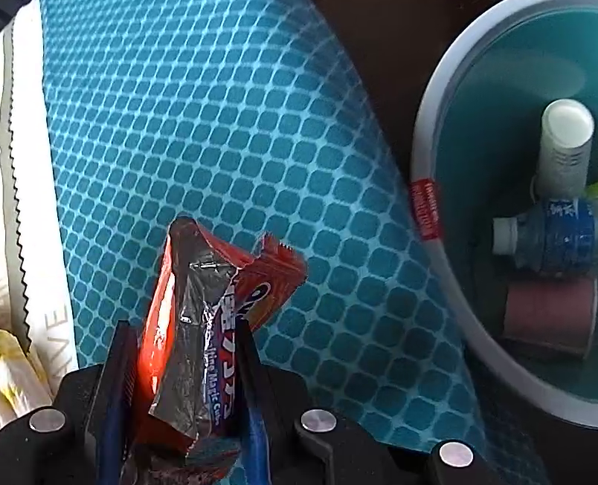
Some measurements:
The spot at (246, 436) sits 0.087 m from the camera.
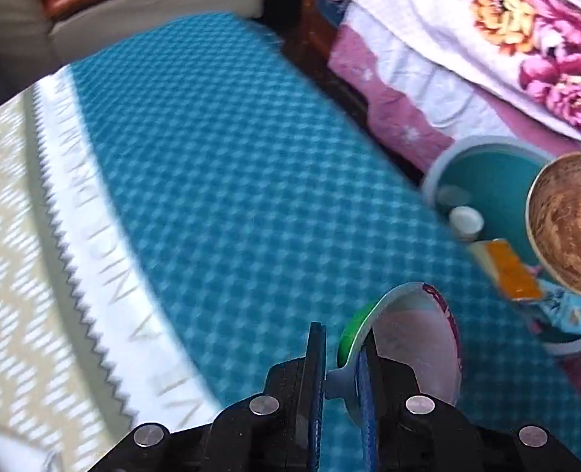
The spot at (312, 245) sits 0.217 m from the camera.
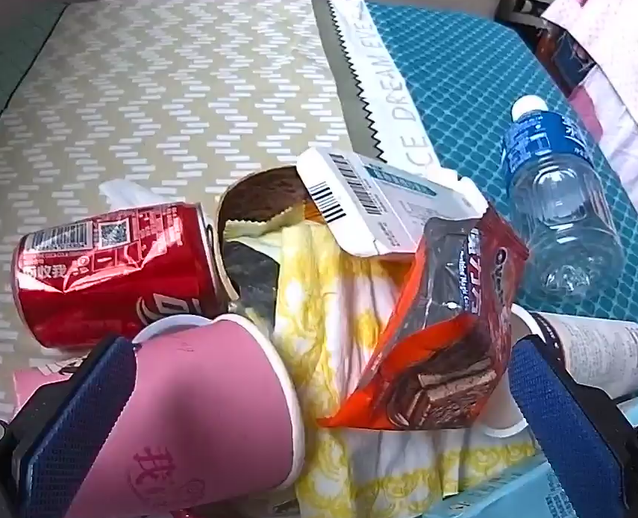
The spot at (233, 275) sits 0.193 m from the camera.
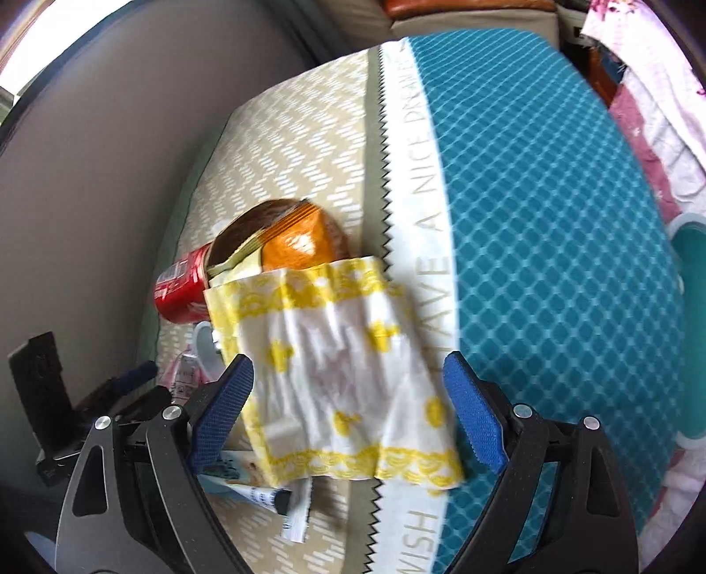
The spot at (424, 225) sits 0.170 m from the camera.
